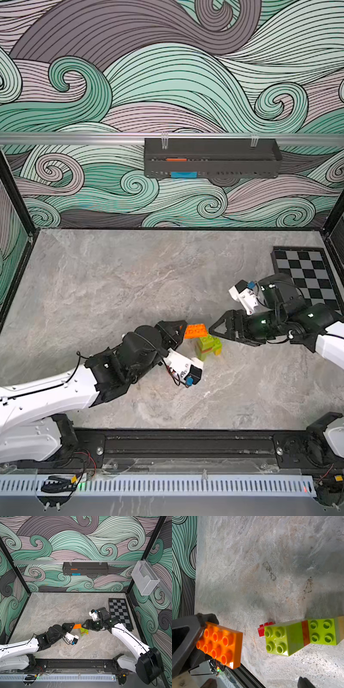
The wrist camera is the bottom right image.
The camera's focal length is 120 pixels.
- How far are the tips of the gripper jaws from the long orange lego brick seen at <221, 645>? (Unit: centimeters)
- Approximately 4.7 centimeters.
